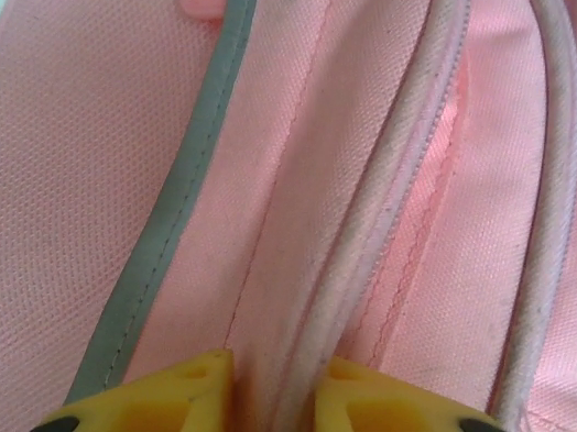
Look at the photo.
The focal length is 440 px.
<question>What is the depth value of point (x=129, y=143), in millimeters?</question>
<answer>121 mm</answer>
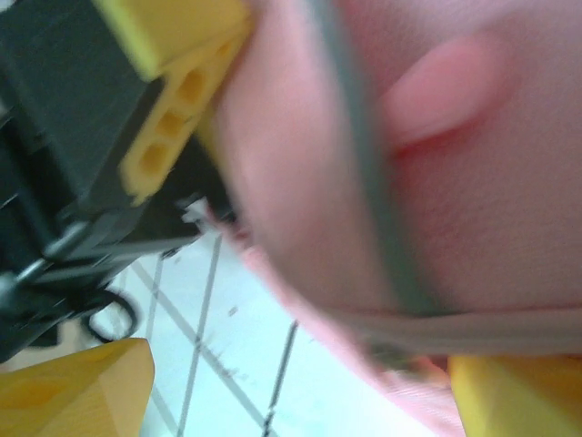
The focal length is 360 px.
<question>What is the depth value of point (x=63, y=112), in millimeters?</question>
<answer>90 mm</answer>
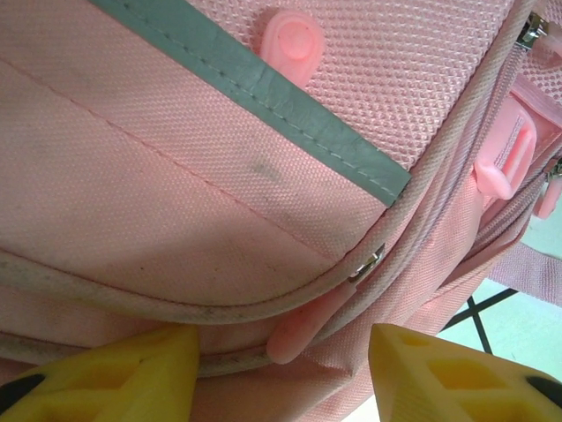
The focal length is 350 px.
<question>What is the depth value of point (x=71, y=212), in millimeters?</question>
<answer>70 mm</answer>
